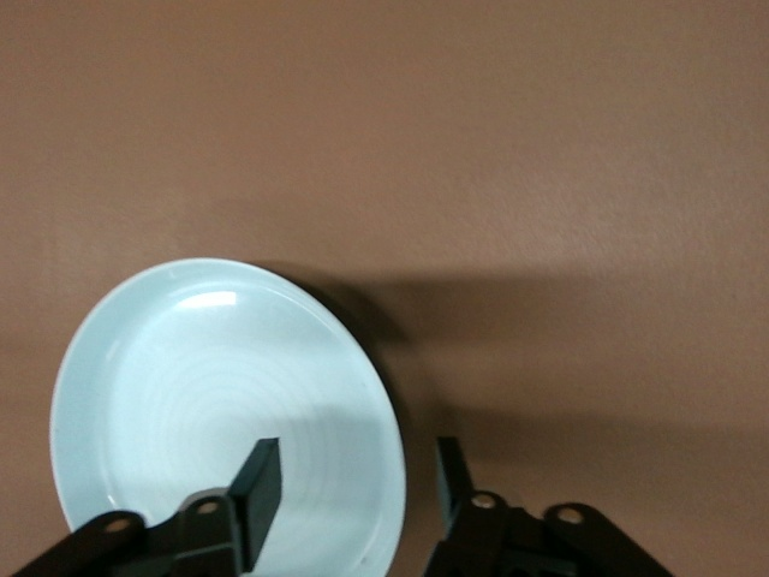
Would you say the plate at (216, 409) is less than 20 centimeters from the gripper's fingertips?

yes

